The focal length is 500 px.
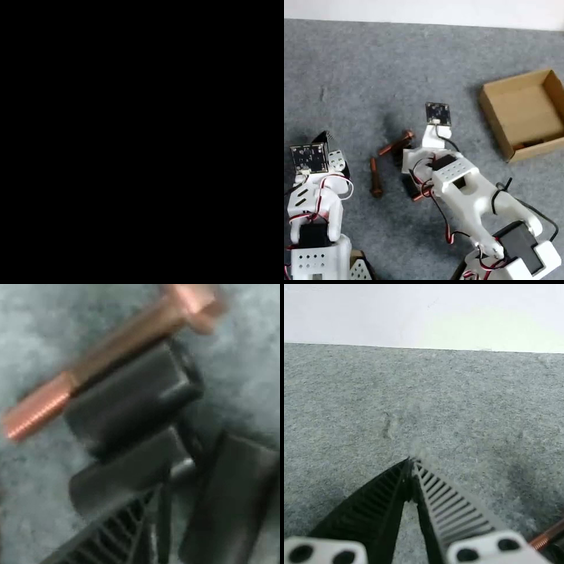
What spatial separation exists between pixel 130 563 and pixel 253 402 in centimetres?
5.4

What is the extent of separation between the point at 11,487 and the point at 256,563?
0.247ft

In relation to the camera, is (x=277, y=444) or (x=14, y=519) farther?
(x=14, y=519)

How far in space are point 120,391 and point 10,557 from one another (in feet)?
0.219

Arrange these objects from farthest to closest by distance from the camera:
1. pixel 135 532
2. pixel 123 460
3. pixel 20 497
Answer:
pixel 20 497
pixel 123 460
pixel 135 532

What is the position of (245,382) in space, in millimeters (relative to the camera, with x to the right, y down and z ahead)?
(28, -11, 131)

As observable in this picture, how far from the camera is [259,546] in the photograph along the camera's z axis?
13.5cm

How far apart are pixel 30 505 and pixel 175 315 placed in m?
0.072

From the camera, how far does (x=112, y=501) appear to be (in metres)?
0.134

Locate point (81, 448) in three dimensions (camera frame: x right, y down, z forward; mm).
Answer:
(-17, 7, 150)

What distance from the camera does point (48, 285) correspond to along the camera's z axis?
0.146m

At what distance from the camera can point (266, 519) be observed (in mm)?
134

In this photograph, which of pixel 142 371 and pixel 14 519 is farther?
pixel 14 519

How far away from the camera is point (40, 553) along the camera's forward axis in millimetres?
157

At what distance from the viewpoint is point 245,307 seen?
128 mm

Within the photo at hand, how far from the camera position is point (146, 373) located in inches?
4.97

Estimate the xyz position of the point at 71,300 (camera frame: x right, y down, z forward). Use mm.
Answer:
(-19, -35, 145)

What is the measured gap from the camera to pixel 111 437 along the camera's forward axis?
0.133 metres

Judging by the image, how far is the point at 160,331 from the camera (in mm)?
132

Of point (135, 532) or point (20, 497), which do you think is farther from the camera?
point (20, 497)

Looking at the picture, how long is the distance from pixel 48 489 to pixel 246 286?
8.2 cm

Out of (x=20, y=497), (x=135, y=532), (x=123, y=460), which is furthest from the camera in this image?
(x=20, y=497)
